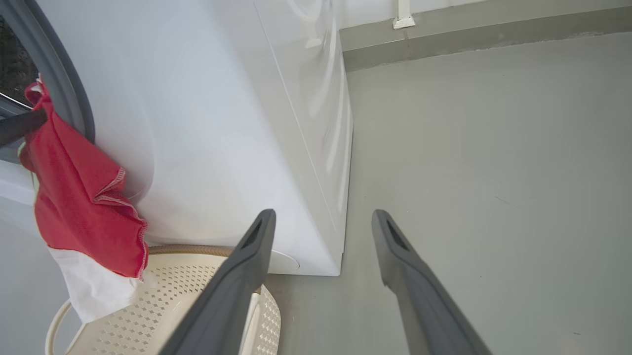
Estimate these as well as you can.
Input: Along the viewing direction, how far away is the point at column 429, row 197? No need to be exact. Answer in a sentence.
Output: The point at column 429, row 197 lies at roughly 49 centimetres from the camera.
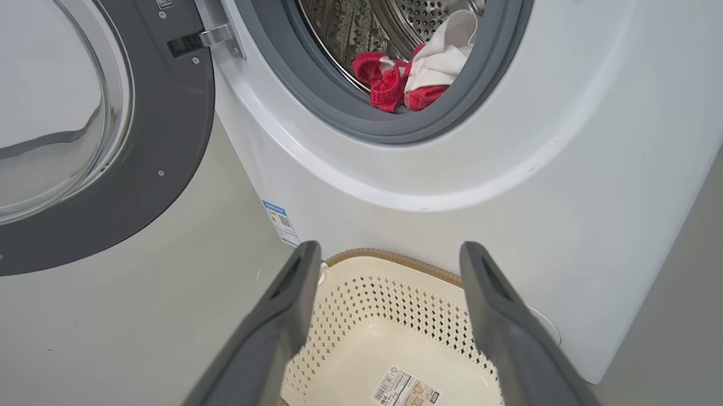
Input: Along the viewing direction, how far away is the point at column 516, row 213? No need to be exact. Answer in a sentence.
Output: The point at column 516, row 213 lies at roughly 33 centimetres from the camera.
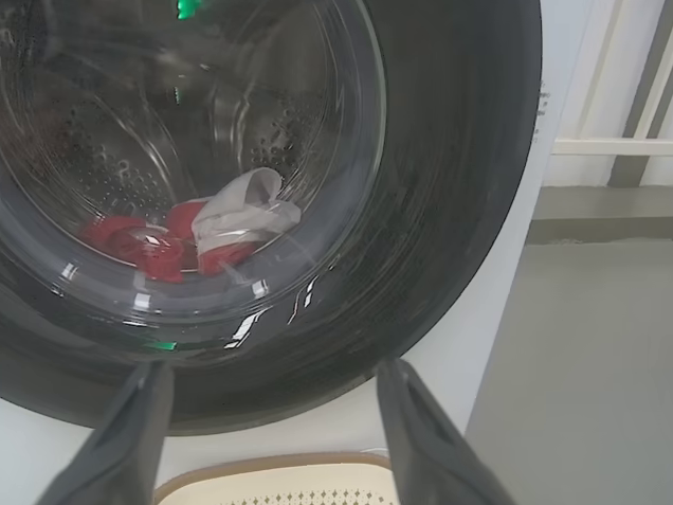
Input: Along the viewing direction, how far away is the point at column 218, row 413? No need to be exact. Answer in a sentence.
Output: The point at column 218, row 413 lies at roughly 42 centimetres from the camera.
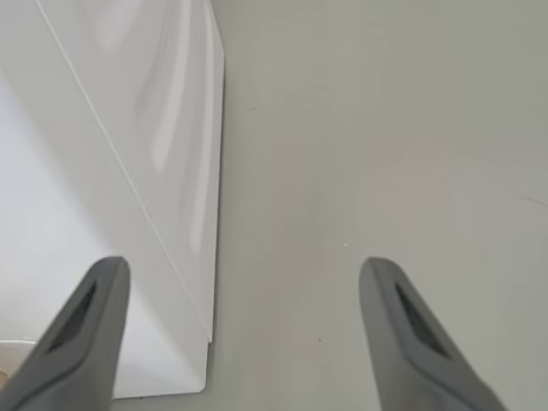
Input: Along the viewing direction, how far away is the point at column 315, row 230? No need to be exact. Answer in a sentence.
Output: The point at column 315, row 230 lies at roughly 56 centimetres from the camera.
